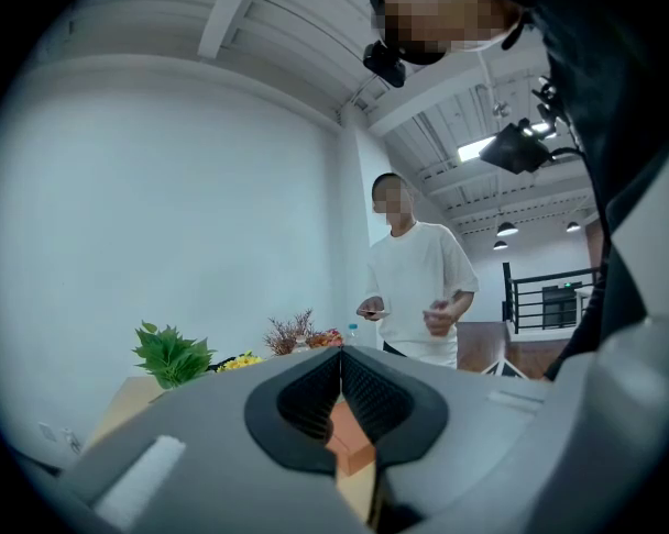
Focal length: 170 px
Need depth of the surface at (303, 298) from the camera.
Approximately 110.1 centimetres.
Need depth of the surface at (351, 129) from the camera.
Approximately 151.4 centimetres.
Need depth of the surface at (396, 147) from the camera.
Approximately 228.5 centimetres.
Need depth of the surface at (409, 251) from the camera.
Approximately 65.0 centimetres.
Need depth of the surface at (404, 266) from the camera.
Approximately 66.3 centimetres.
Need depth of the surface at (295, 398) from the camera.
Approximately 6.4 centimetres.
